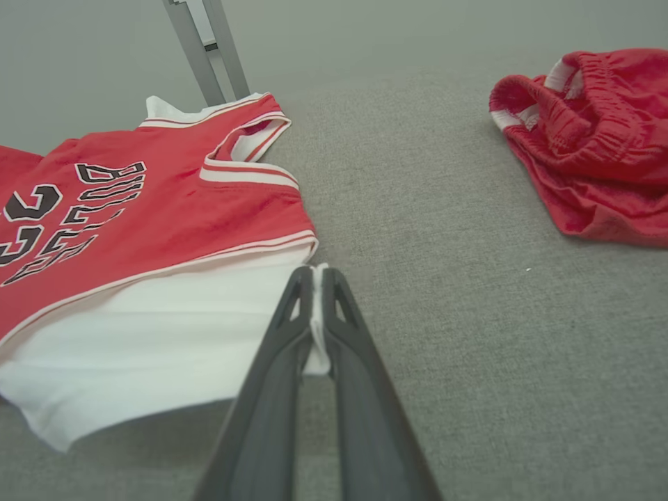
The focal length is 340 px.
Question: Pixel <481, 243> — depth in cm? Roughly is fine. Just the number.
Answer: 19

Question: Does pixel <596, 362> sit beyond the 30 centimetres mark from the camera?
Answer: no

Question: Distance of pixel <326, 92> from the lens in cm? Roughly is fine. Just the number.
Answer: 38

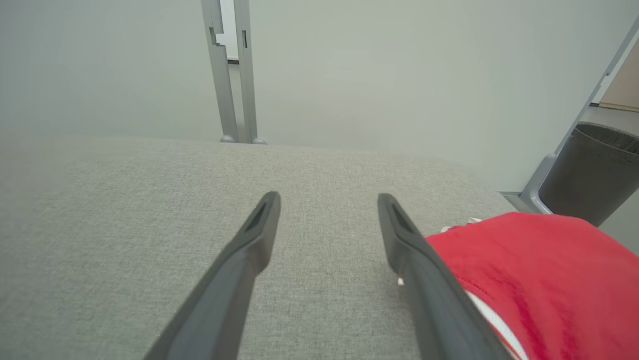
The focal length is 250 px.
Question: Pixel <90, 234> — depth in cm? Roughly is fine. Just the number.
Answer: 21

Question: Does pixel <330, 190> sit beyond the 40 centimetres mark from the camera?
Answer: no

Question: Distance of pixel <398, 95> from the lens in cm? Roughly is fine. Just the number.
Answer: 64

